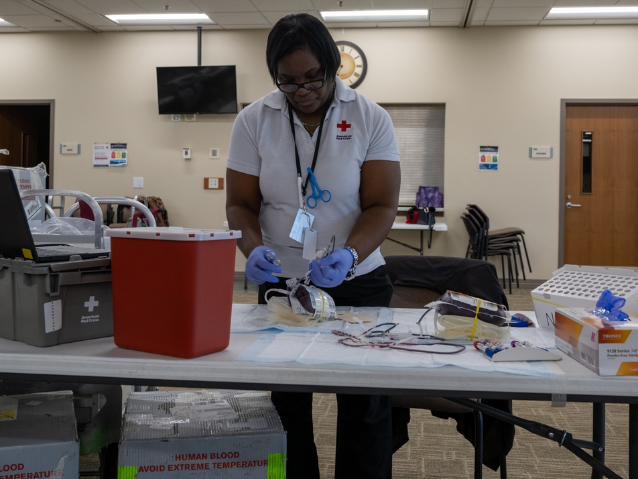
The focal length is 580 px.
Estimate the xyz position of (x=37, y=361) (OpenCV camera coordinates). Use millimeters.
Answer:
(-498, 215, 1031)

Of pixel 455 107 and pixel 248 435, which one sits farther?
pixel 455 107

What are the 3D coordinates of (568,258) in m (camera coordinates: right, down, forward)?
(2.72, 0.21, 6.36)

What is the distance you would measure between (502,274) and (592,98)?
207cm

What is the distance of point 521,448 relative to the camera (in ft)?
7.45

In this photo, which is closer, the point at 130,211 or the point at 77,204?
the point at 77,204

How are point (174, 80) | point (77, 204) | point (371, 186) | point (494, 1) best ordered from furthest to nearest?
point (174, 80) → point (494, 1) → point (77, 204) → point (371, 186)

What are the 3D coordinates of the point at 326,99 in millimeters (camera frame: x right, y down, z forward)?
(19, -372, 1553)

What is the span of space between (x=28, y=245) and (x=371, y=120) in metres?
0.88

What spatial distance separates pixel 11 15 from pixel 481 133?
16.9 feet

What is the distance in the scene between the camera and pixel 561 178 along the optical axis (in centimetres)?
623

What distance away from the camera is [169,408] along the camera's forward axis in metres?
1.31

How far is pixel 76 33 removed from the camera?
6.73 m

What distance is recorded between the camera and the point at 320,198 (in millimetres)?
1520

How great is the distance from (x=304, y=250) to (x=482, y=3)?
482cm

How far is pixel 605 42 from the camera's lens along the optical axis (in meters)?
6.14

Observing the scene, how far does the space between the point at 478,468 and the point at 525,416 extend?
115cm

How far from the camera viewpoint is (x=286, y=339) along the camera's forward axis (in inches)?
47.3

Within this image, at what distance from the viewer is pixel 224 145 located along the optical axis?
21.5 feet

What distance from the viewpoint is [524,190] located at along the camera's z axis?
247 inches

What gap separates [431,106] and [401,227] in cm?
154

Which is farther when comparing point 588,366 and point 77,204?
point 77,204

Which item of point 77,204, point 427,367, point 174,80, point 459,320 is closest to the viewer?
point 427,367
